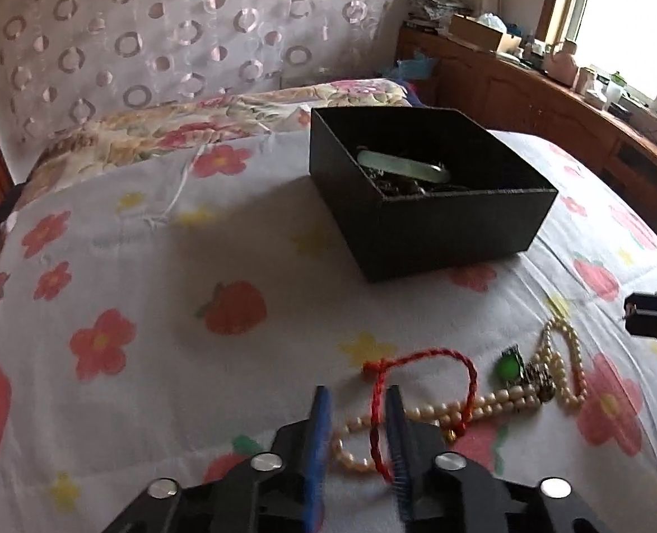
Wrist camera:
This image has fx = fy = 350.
Camera distance of the surface at (388, 379)?
150 millimeters
Camera distance of the surface at (120, 86)?
1434 millimeters
Camera distance of the surface at (541, 107)?
1167 millimeters
Camera distance of the surface at (333, 60)?
1831 millimeters
Camera distance of the surface at (350, 242)?
204 millimeters
Camera distance of the surface at (407, 182)?
219 millimeters
For this image, determine the depth of the surface at (201, 406).
136 millimeters
